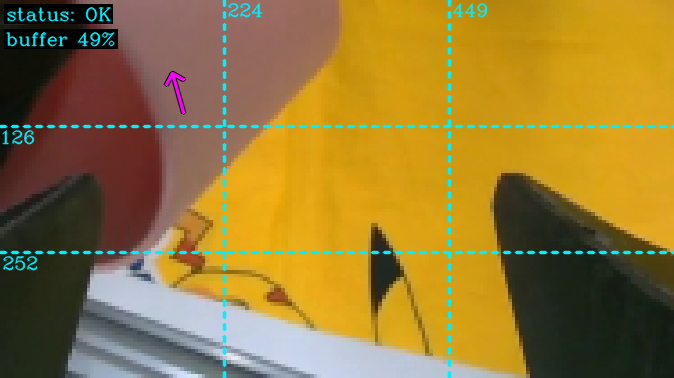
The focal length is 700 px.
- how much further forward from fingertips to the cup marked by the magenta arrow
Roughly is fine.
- around 33 mm
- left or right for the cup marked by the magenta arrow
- left
